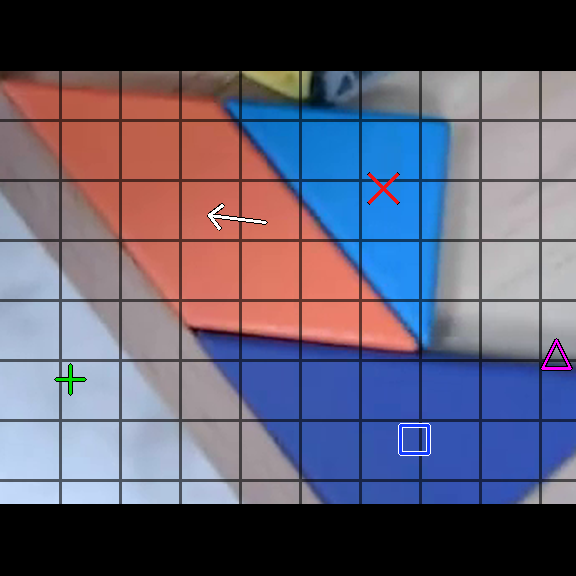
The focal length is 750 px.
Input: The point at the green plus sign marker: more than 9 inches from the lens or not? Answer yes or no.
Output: No.
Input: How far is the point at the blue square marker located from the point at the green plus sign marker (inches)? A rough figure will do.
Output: 2
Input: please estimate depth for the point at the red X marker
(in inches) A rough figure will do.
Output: 4
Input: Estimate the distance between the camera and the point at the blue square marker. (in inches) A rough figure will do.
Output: 4
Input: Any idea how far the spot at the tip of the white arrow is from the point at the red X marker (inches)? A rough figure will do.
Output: 1
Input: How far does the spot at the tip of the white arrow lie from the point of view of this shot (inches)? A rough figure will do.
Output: 4
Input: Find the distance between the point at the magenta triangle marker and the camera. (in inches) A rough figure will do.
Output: 5
